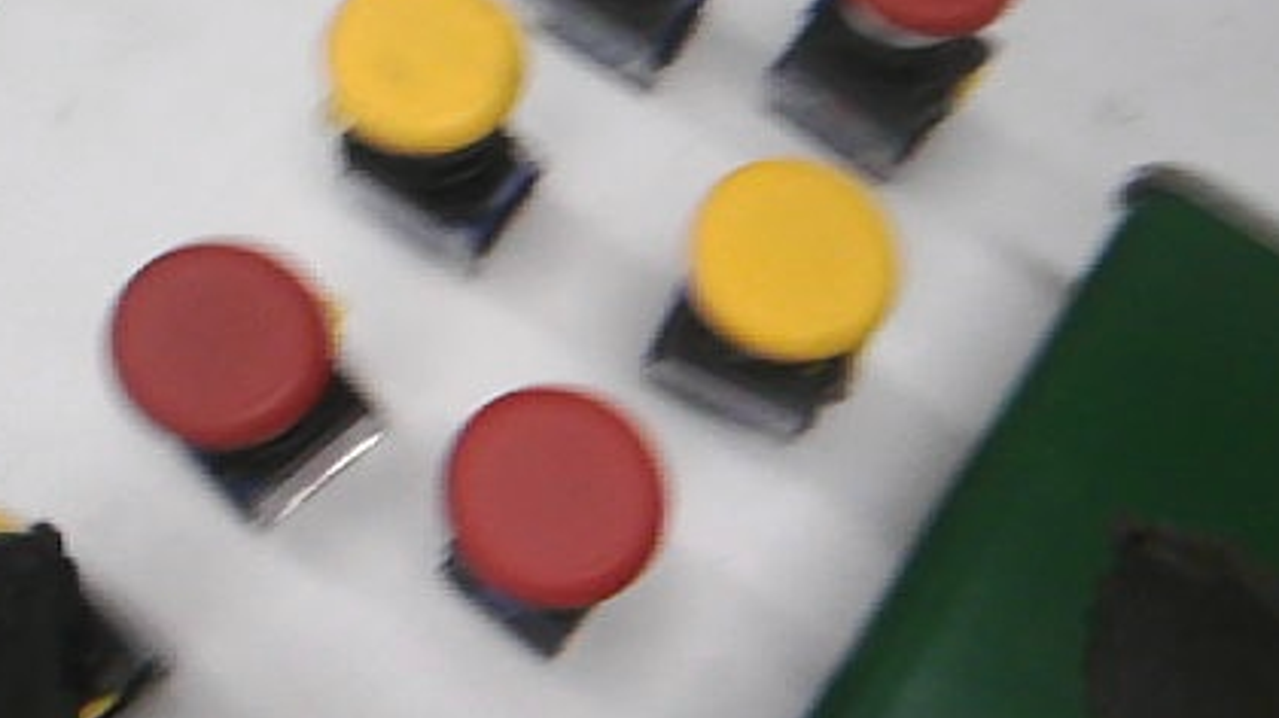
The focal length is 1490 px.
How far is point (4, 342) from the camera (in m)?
0.327
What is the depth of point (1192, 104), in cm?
35.9
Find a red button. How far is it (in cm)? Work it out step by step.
Pixel: (552, 491)
Edges: (446, 497), (662, 497)
Span in the image = 662 - 446 = 216 px
Real span: about 3.6 cm
Distance from the camera = focal length * real span / span in the image = 1490 * 3.6 / 216 = 24.8 cm
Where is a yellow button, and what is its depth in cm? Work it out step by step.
Pixel: (424, 50)
Edges: (330, 62), (522, 62)
Span in the image = 522 - 330 = 192 px
Real span: about 3.5 cm
Distance from the camera = focal length * real span / span in the image = 1490 * 3.5 / 192 = 27.2 cm
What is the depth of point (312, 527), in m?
0.317
